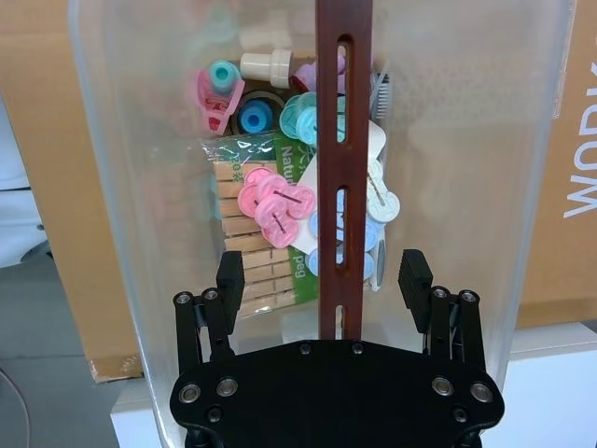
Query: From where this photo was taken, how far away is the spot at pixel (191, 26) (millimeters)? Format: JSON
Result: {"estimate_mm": 274}
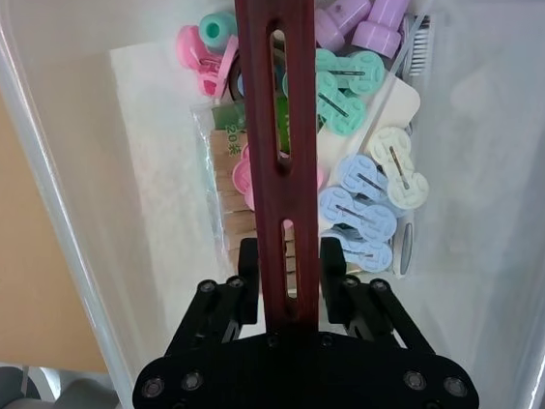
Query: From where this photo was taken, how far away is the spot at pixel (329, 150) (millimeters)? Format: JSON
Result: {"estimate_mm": 251}
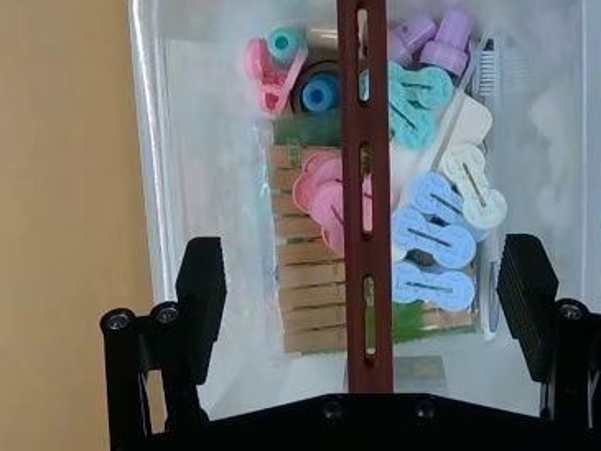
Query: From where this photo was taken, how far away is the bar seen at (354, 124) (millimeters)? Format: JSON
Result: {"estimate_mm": 243}
